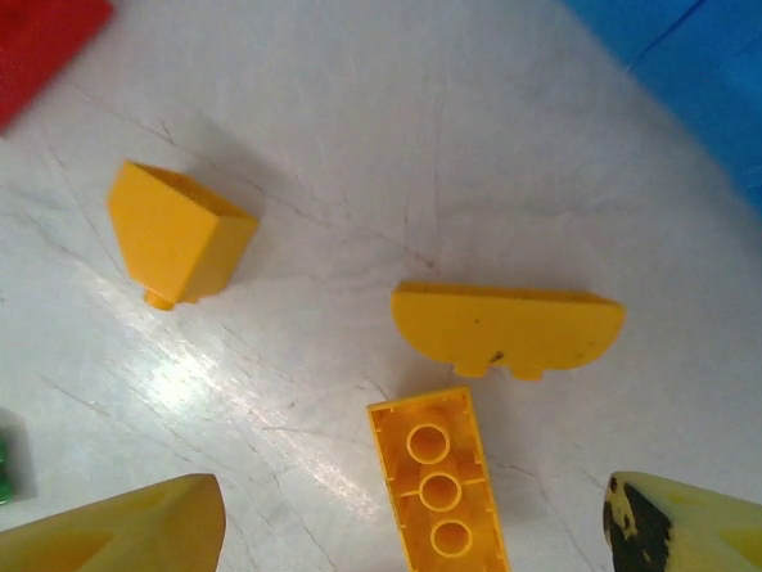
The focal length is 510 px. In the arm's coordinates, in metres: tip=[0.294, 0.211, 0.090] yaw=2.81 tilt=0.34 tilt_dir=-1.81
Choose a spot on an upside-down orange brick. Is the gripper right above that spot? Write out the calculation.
Upside-down orange brick: at (437, 505)
Where the gripper would land: (418, 399)
Offset right in the picture ≈ 0.006 m
Offset up in the picture ≈ -0.033 m
Picture right, in the arm's axes = (cos(yaw), sin(yaw)) = (cos(2.81), sin(2.81)) = (-0.946, 0.326)
Picture up, in the arm's axes = (-sin(yaw), cos(yaw)) = (-0.326, -0.946)
Move = offset right × picture right + offset up × picture up = 0.006 × (-0.946, 0.326) + (-0.033) × (-0.326, -0.946) = (0.005, 0.033) m
Goal = tip + move = (0.294, 0.211) + (0.005, 0.033) = (0.299, 0.244) m
Length of the move = √(0.005² + 0.033²) = 0.033 m
Lined up (within 0.02 m)? 0.033 ≥ 0.02, so no
